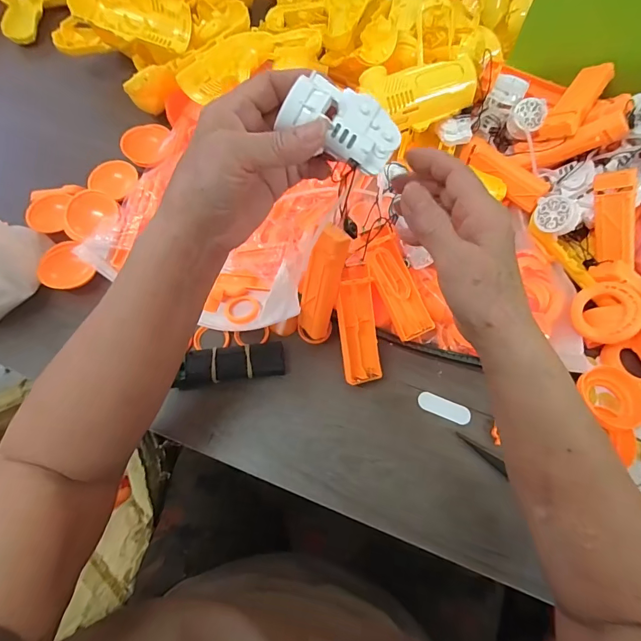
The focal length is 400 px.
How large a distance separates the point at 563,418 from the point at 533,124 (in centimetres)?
33.5

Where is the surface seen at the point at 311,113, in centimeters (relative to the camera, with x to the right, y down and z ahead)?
(-0.5, -11.7, 22.6)

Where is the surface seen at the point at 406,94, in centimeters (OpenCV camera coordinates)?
(8.9, -23.4, 41.1)

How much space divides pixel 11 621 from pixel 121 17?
1.905 ft

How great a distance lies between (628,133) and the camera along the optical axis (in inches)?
15.16

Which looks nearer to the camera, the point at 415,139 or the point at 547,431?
the point at 547,431

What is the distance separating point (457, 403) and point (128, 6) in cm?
58.4

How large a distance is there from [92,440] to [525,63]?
22.26 inches

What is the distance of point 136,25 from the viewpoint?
483mm

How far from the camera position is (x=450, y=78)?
0.42 meters

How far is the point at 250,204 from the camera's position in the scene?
254 millimetres

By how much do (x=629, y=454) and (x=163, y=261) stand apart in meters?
0.42

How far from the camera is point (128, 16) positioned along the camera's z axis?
47.8 cm

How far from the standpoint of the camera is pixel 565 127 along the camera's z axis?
0.39 m

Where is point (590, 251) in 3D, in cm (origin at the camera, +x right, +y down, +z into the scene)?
(28.5, -7.3, 41.1)

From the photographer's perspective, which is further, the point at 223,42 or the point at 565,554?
the point at 223,42

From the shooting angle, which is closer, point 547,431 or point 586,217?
point 547,431

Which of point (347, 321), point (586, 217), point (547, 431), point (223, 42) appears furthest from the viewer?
point (223, 42)

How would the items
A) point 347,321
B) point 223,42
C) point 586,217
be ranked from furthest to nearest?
point 223,42 → point 586,217 → point 347,321

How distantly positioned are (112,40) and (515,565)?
69.9 cm

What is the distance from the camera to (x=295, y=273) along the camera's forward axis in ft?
1.27

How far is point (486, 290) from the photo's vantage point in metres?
0.22

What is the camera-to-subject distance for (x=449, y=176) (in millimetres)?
248
